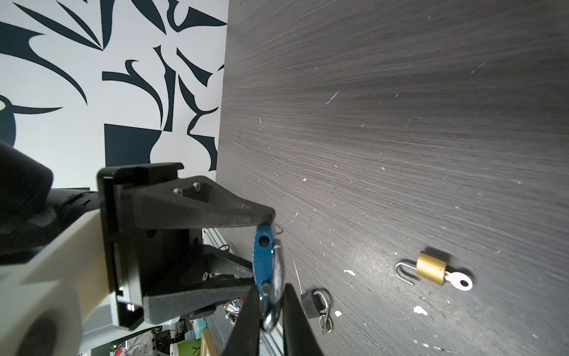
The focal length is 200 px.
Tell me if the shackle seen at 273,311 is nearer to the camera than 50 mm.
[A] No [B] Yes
[A] No
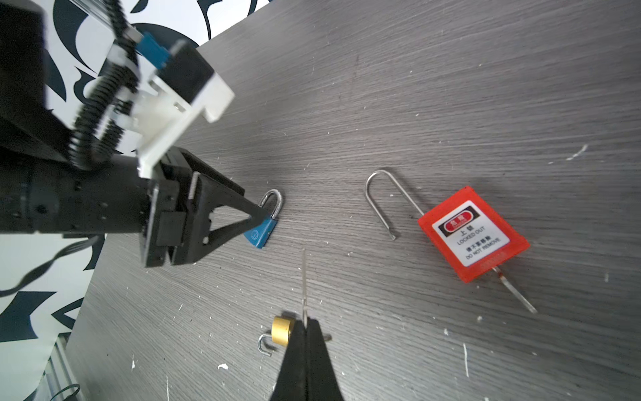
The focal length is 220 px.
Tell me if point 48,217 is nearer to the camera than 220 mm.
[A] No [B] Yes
[B] Yes
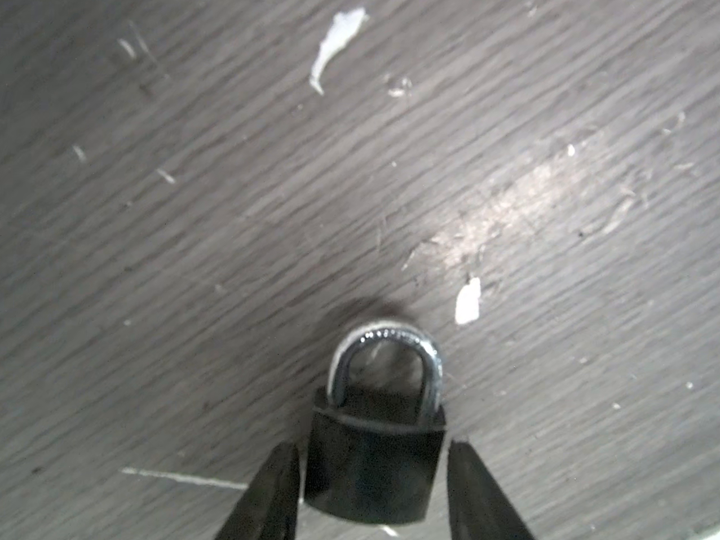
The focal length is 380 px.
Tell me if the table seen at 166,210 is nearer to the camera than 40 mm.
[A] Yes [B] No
[B] No
